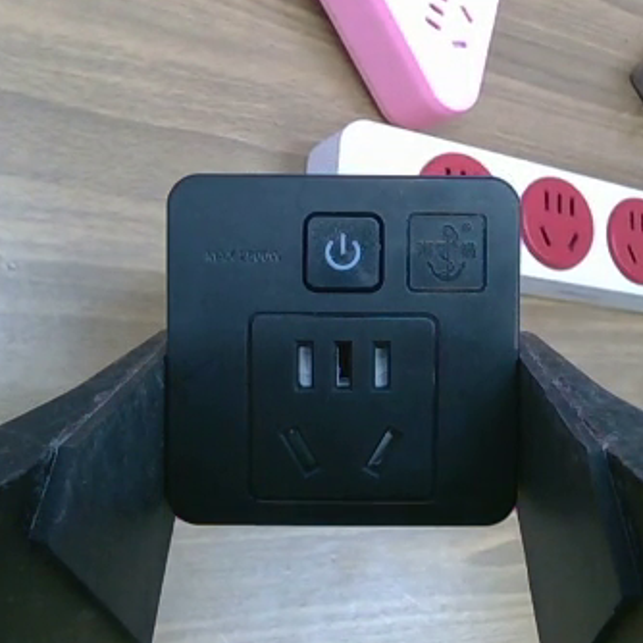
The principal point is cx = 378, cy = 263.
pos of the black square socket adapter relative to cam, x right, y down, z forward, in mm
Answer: [-6, 7, 125]
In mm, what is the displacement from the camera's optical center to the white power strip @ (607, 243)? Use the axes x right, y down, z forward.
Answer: [92, -8, 304]
